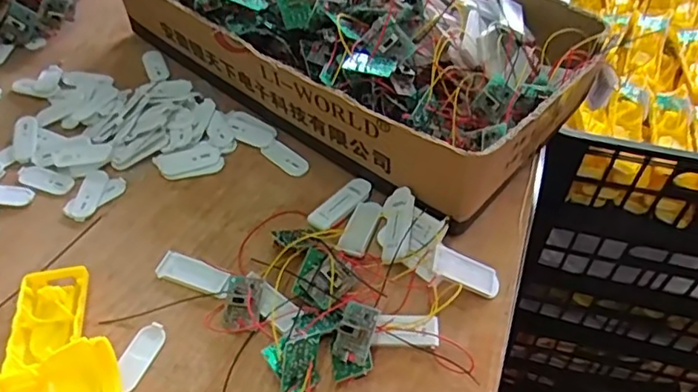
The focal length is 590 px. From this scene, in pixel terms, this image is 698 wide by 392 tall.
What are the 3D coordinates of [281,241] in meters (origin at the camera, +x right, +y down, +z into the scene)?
(-0.049, 0.033, 0.423)

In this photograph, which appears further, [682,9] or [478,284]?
[682,9]

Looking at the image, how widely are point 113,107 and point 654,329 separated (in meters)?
0.795

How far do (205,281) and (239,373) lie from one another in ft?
0.237

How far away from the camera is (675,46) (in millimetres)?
852

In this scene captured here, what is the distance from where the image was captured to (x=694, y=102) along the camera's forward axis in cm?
74.6

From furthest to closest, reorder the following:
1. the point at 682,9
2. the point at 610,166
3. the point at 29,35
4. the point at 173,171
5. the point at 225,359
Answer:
the point at 682,9, the point at 610,166, the point at 29,35, the point at 173,171, the point at 225,359

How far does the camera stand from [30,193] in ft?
1.540

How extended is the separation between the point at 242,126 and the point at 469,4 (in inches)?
9.15

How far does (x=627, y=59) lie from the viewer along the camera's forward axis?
783mm

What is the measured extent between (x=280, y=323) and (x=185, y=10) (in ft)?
0.902

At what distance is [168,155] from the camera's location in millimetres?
490

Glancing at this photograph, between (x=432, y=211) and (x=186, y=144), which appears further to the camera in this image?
(x=186, y=144)

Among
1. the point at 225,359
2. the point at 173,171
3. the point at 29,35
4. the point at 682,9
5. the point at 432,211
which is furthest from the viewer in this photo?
the point at 682,9

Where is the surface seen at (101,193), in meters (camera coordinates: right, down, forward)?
(-0.197, -0.002, 0.467)

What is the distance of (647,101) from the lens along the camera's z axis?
2.356 feet

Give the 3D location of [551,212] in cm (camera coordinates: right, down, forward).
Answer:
(25.9, 2.1, 75.9)

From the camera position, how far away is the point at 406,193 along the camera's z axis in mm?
434

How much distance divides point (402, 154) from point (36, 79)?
1.217 ft

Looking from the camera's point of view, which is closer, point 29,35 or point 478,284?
point 478,284

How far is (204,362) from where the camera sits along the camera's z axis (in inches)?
14.81

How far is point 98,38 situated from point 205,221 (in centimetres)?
28.9

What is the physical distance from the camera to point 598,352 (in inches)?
37.70
